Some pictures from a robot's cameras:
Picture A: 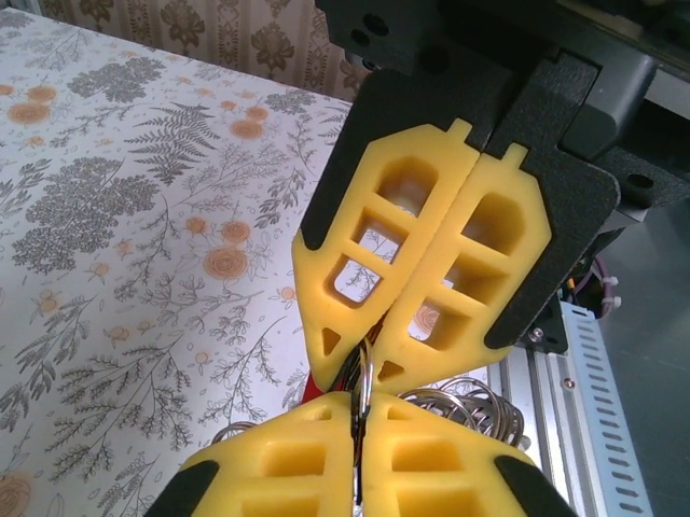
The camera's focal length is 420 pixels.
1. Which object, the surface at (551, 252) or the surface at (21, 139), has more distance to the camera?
The surface at (21, 139).
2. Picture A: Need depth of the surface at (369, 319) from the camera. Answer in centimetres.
9.2 centimetres.
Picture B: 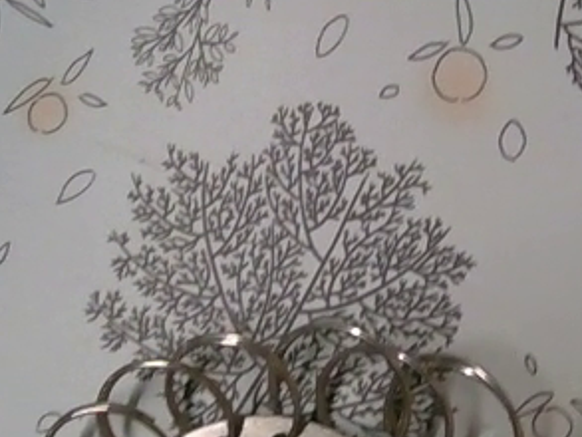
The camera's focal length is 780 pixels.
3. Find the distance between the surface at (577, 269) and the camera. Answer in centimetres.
11.9 centimetres.
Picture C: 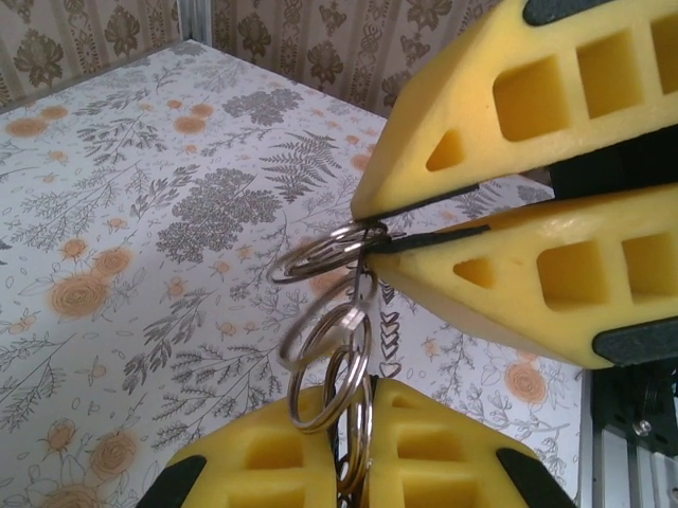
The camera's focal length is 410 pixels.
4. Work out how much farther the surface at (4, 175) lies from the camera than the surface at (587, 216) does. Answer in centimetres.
36.2 centimetres.
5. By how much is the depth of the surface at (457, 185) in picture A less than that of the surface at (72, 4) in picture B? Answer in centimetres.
5.8 centimetres.
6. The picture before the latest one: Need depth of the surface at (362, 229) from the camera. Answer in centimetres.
12.7 centimetres.
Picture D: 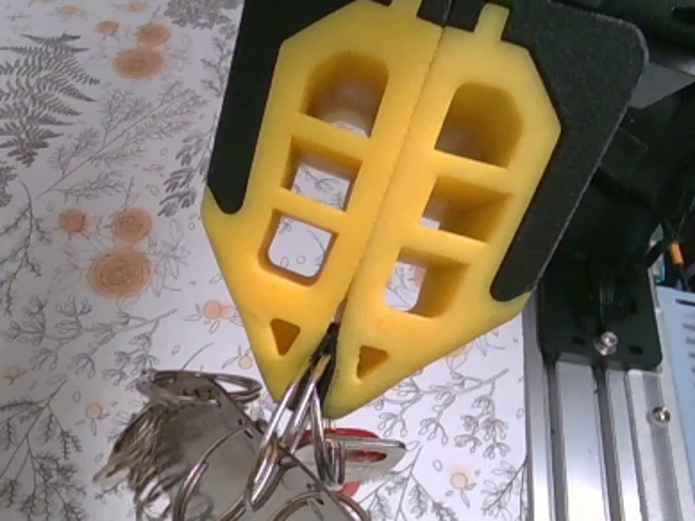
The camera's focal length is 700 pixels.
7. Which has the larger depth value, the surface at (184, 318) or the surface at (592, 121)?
The surface at (184, 318).
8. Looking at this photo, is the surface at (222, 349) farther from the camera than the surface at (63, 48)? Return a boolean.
False
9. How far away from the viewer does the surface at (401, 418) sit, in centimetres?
39.2 centimetres.
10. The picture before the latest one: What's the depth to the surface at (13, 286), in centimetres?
34.3 centimetres.
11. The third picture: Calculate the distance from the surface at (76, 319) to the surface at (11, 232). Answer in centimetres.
12.4 centimetres.
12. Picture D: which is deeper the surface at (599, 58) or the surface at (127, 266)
The surface at (127, 266).
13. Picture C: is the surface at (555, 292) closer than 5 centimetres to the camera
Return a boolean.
False
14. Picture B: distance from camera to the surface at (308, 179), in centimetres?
13.0 centimetres.
